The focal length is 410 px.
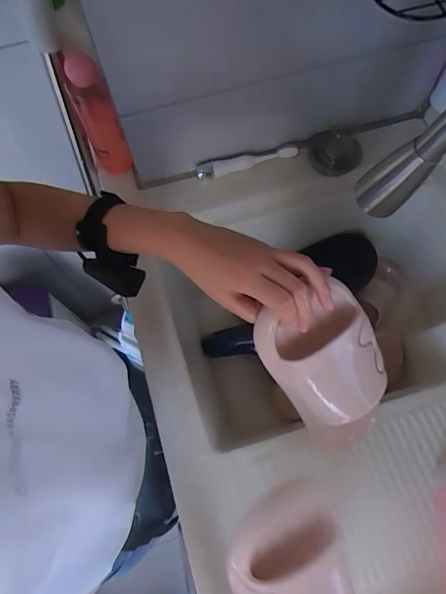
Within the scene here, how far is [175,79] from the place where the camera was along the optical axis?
52.3 cm

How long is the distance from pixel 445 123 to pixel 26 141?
2.236 ft

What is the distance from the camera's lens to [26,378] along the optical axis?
0.961 ft

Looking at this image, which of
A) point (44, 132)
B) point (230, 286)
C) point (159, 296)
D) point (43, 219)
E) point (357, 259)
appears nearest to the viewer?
point (230, 286)

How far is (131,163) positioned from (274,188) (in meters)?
0.23

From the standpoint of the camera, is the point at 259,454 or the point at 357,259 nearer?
the point at 259,454

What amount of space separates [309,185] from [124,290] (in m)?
0.38

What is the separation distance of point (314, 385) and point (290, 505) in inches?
4.06

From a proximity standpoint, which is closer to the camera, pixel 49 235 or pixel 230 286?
pixel 230 286

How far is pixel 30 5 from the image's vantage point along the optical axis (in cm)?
46.1

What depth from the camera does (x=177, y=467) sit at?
534 mm

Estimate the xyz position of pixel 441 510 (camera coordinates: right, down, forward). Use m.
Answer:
(0.272, 0.265, 0.513)

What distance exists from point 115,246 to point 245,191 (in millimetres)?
317

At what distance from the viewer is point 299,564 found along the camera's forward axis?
1.107 feet

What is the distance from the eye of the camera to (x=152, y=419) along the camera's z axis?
547 mm

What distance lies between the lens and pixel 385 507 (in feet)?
1.74

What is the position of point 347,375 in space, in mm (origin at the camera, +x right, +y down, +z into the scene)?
(115, 73, 383)

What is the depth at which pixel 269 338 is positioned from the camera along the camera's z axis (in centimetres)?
37.3

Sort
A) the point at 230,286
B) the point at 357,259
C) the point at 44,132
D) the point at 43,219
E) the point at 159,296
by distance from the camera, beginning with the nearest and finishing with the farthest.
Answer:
the point at 230,286
the point at 43,219
the point at 159,296
the point at 44,132
the point at 357,259

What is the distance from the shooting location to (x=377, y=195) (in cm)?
43.9

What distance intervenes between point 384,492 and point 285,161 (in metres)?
0.51

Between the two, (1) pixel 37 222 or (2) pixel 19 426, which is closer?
(2) pixel 19 426

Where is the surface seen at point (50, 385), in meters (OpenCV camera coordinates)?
(-0.133, 0.069, 0.318)
